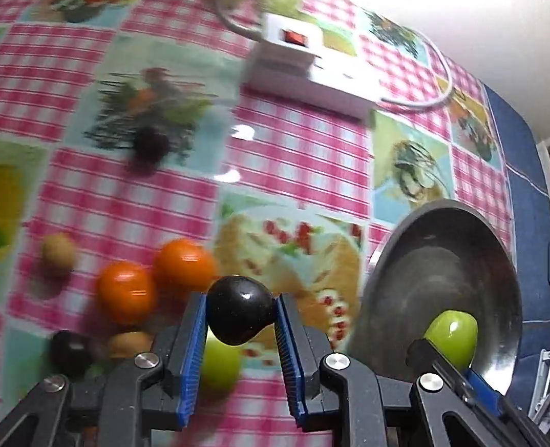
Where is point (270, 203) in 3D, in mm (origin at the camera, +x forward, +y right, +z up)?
(217, -3, 14)

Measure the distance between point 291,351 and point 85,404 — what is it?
58mm

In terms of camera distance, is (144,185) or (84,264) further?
(144,185)

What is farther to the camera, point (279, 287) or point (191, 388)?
point (279, 287)

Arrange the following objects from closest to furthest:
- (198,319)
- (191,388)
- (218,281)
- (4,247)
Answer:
(191,388) → (198,319) → (218,281) → (4,247)

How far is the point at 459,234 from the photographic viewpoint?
26.0cm

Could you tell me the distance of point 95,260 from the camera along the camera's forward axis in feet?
0.55

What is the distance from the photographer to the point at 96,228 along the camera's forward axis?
0.17m

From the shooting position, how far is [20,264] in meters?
0.15

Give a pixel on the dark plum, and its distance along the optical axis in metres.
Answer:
(240, 310), 0.109 metres

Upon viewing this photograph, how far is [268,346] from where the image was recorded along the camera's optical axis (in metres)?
0.19

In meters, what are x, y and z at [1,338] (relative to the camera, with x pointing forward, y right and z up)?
(0.130, -0.167, -0.074)

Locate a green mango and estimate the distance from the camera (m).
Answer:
[219,363], 0.148 m

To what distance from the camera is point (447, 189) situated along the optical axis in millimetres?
291

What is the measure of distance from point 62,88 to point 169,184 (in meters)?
0.12

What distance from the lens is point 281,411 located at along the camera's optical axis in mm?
181

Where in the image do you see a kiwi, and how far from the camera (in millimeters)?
[58,254], 143 millimeters

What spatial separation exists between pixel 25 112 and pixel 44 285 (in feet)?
0.44

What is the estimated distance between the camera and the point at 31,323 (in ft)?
0.47

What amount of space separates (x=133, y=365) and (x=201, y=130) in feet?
0.59
